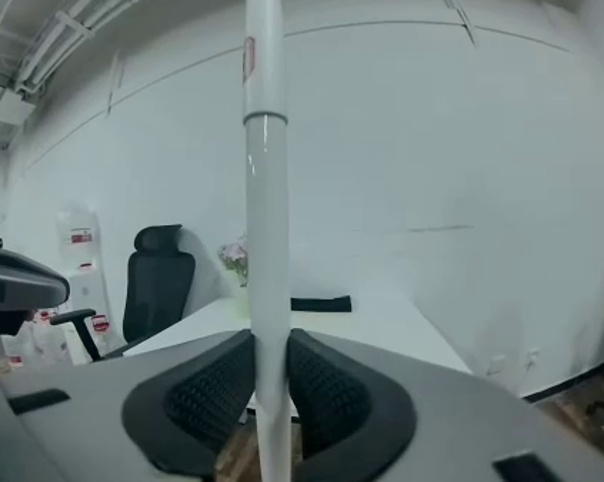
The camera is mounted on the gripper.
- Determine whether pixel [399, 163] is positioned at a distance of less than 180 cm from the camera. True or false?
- True.
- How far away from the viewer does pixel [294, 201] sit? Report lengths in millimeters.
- 952 mm.
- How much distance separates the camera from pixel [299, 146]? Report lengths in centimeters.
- 92.8 cm.
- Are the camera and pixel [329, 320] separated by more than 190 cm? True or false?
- False.
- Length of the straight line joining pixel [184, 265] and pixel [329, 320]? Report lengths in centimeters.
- 70.1 cm.
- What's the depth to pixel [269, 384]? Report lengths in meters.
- 0.103 m.
